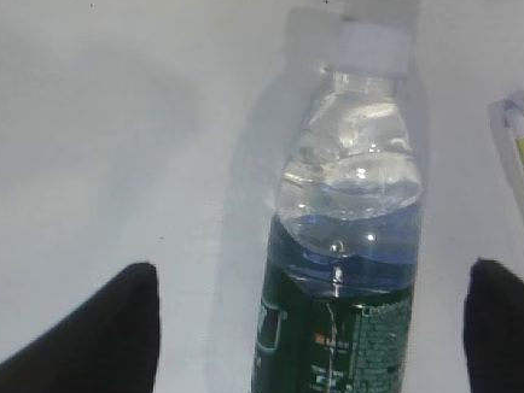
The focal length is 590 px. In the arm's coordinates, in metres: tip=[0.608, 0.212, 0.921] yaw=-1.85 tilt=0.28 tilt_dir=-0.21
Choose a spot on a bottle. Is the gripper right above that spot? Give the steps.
Bottle: at (333, 317)
Where the gripper would land: (314, 212)
Gap right in the image ≈ 0.007 m
Gap up in the image ≈ -0.036 m
Image right, in the arm's axes = (cos(yaw), sin(yaw)) = (cos(-1.85), sin(-1.85)) = (-0.276, -0.961)
Image up, in the arm's axes = (-sin(yaw), cos(yaw)) = (0.961, -0.276)
Move = gap right × image right + gap up × image up = 0.007 × (-0.276, -0.961) + (-0.036) × (0.961, -0.276) = (-0.037, 0.003) m
New position = tip + move = (0.608, 0.212) + (-0.037, 0.003) = (0.571, 0.215) m
Distance to move = √((-0.037)² + 0.003²) = 0.037 m
Lined up (within 0.02 m)? 0.037 ≥ 0.02, so no
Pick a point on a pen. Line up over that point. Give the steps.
Pen: at (519, 113)
Where the gripper would land: (314, 212)
Gap right in the image ≈ 0.090 m
Gap up in the image ≈ 0.035 m
Image right, in the arm's axes = (cos(yaw), sin(yaw)) = (cos(-1.85), sin(-1.85)) = (-0.276, -0.961)
Image up, in the arm's axes = (-sin(yaw), cos(yaw)) = (0.961, -0.276)
Move = gap right × image right + gap up × image up = 0.090 × (-0.276, -0.961) + 0.035 × (0.961, -0.276) = (0.009, -0.096) m
New position = tip + move = (0.608, 0.212) + (0.009, -0.096) = (0.617, 0.116) m
Distance to move = √(0.009² + (-0.096)²) = 0.096 m
Lined up before the move (within 0.02 m)? 0.096 ≥ 0.02, so no
